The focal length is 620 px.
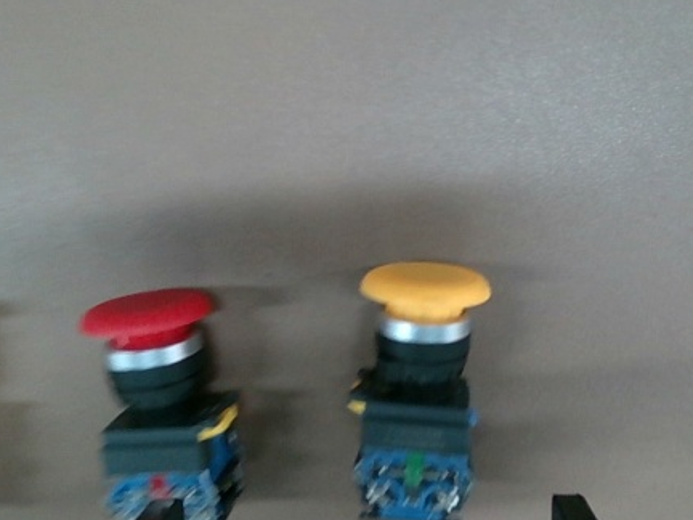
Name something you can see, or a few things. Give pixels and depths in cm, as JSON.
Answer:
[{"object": "button", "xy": [422, 376], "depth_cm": 18.7}]

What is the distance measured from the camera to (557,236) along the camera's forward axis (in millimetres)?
200

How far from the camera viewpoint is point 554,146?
19.6cm

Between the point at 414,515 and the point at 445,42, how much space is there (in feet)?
0.49

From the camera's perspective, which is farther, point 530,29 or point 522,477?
point 522,477

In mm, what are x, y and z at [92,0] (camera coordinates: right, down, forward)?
(-81, -83, 210)

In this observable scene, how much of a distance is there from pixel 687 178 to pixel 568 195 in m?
0.04

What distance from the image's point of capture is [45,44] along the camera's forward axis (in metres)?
0.21

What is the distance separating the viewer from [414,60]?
19.8 cm

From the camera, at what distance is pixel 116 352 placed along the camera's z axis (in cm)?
19.8

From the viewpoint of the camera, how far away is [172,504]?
0.15 meters

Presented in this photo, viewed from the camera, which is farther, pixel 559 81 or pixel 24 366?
pixel 24 366

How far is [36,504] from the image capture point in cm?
24.1

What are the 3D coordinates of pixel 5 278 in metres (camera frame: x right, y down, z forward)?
(-0.119, 0.007, 0.229)

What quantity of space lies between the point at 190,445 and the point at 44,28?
0.469 ft

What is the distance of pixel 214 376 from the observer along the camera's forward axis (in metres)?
0.22

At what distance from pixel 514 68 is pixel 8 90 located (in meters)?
0.17
